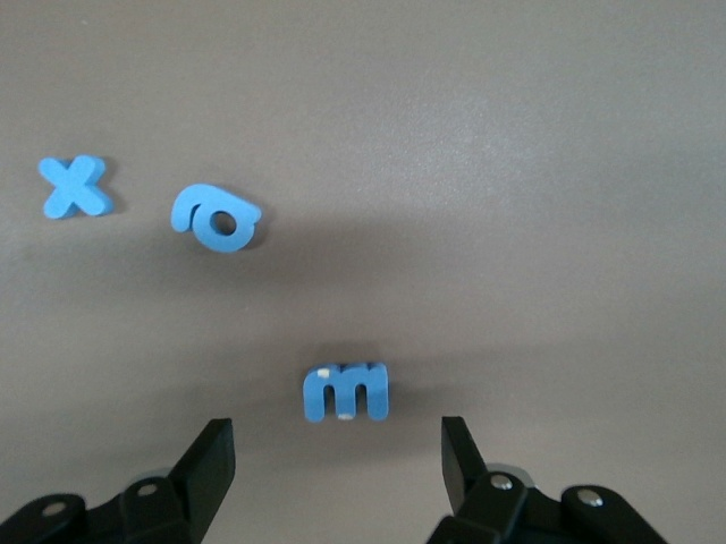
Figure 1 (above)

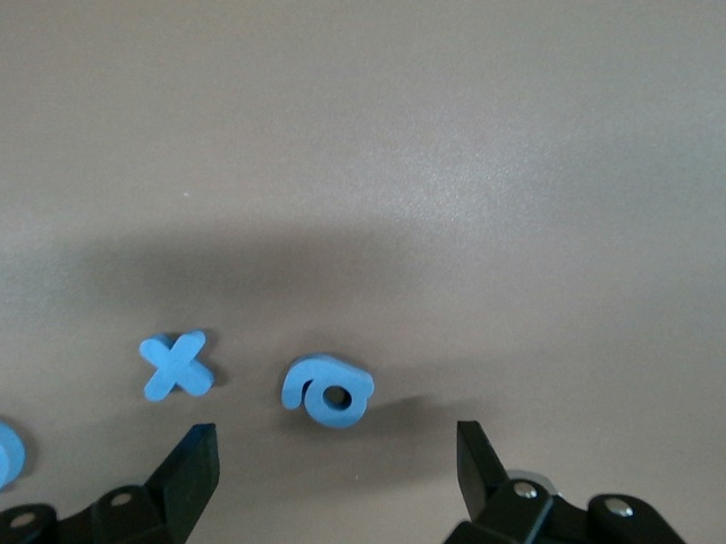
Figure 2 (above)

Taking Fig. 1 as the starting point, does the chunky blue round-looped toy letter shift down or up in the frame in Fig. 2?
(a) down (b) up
(a) down
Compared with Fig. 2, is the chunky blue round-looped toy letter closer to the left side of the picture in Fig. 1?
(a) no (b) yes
(b) yes
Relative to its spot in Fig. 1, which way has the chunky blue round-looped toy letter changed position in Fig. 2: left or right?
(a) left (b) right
(b) right
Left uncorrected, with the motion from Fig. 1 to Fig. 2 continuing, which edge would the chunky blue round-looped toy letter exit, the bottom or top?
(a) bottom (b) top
(a) bottom
